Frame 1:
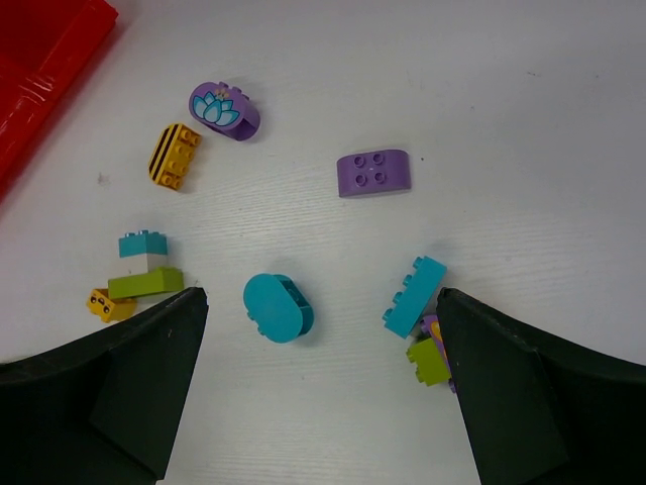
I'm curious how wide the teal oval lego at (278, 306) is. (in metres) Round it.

roughly 0.05 m

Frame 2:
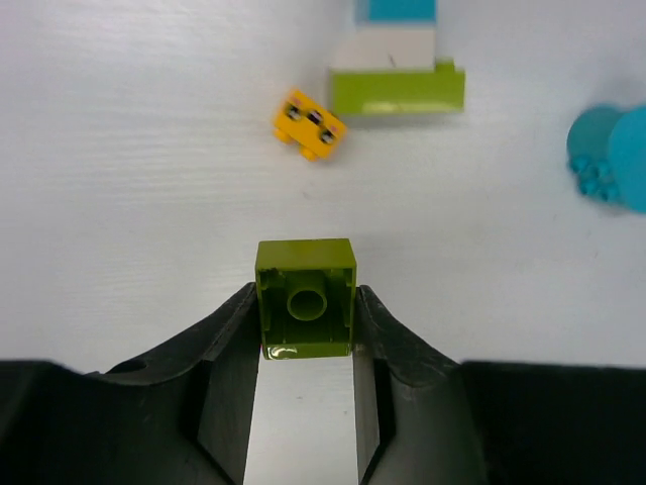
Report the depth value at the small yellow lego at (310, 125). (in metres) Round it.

roughly 0.18 m

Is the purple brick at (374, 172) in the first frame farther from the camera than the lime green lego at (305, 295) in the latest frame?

yes

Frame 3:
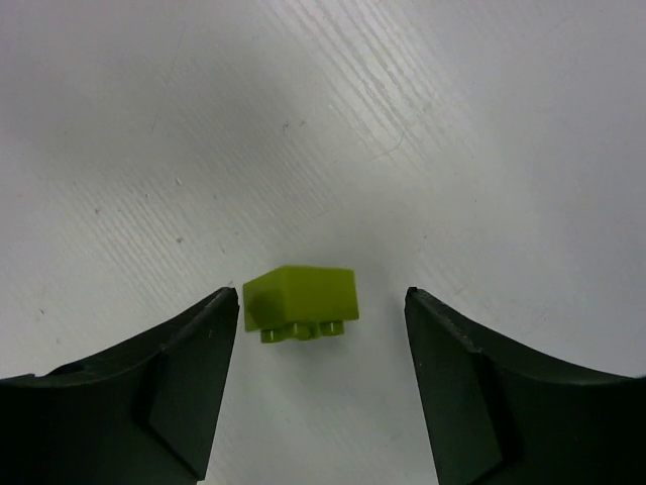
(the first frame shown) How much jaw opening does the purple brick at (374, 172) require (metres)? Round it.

roughly 0.03 m

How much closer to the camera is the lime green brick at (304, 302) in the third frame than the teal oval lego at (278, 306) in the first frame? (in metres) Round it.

0.19 m

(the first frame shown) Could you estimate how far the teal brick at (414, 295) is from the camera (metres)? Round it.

roughly 0.30 m

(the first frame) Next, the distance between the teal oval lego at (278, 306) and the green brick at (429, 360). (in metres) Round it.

roughly 0.13 m

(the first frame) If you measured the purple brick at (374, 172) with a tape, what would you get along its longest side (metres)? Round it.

roughly 0.06 m

